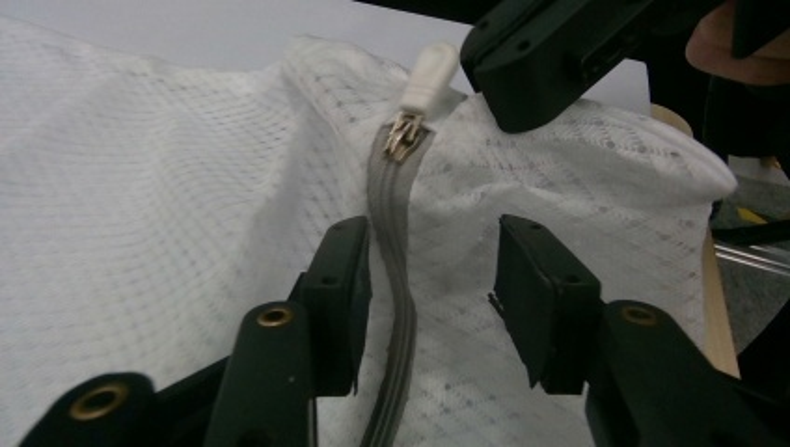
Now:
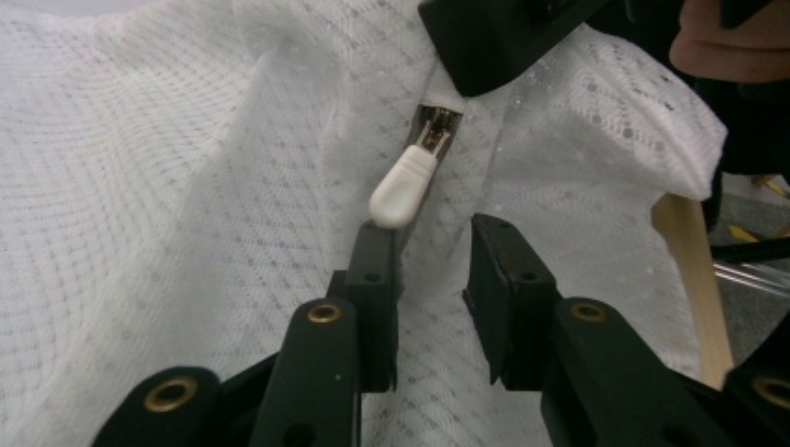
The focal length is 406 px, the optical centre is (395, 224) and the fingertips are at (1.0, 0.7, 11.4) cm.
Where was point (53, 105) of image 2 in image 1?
[87, 129]
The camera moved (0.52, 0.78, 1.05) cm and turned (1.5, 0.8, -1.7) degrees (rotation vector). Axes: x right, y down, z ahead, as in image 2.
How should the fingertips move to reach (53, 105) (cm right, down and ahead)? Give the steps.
In image 1: (87, 129)
Lens distortion: small
Without the rotation = (87, 129) rotated by (-1.5, -0.8, 1.7) degrees = (83, 130)
Shift in x = 83 − 53 = 30 px
Pixels from centre = 83 − 395 = -312 px
Depth = (focal length × move right − pixels from centre × move ahead) / shift = (406 × 0.52 − (-312) × 1.05) / 30 = (211.12 − (-327.6)) / 30 = 538.72 / 30 = 18.0 cm
Right of the camera ≈ -15.4 cm
Down from the camera ≈ -5.3 cm
From the fingertips = (right, down, depth) − fingertips = (-15.4, -5.3, 18.0) − (1.0, 0.7, 11.4) = (-16.4, -6.0, 6.6) cm
Between the fingers? no
